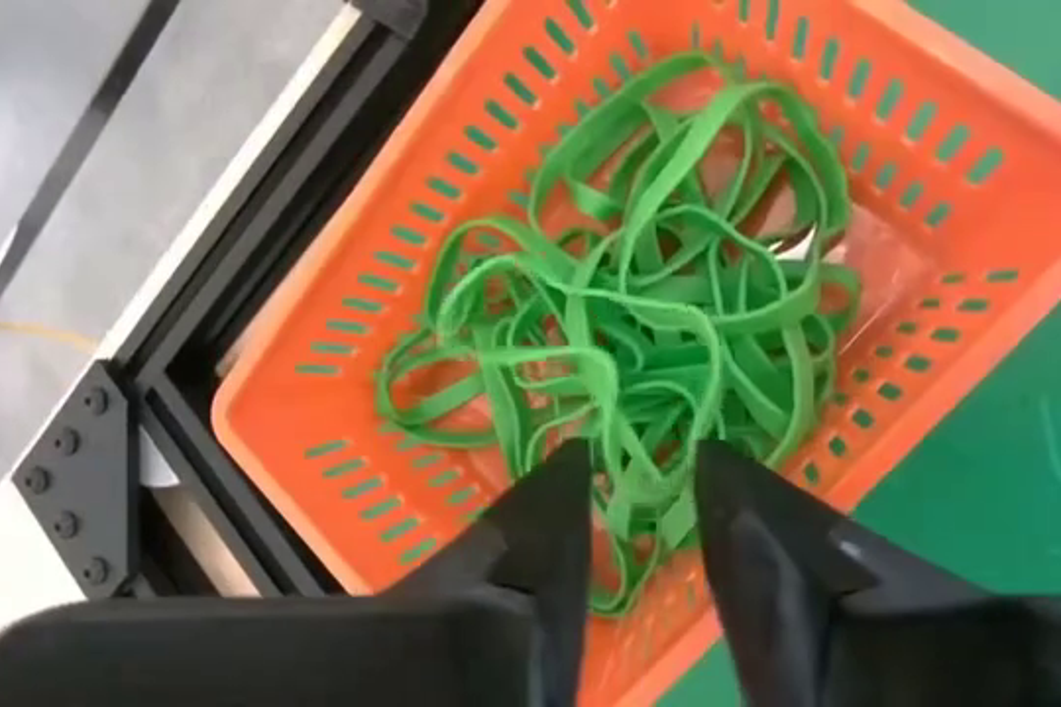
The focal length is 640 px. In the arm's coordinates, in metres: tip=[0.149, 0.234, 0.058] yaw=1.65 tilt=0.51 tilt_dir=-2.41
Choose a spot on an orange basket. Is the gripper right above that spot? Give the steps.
Orange basket: at (999, 187)
Where the gripper would land: (699, 442)
Gap right in the picture ≈ 0.060 m
Gap up in the picture ≈ 0.050 m
Picture right, in the arm's axes = (cos(yaw), sin(yaw)) = (cos(1.65), sin(1.65)) = (-0.079, 0.997)
Picture up, in the arm's axes = (-sin(yaw), cos(yaw)) = (-0.997, -0.079)
Move = gap right · picture right + gap up · picture up = 0.060 · (-0.079, 0.997) + 0.050 · (-0.997, -0.079) = (-0.055, 0.056) m
New position = tip + move = (0.149, 0.234) + (-0.055, 0.056) = (0.094, 0.290) m
Length of the move = √((-0.055)² + 0.056²) = 0.078 m
Lined up (within 0.02 m)? 0.078 ≥ 0.02, so no
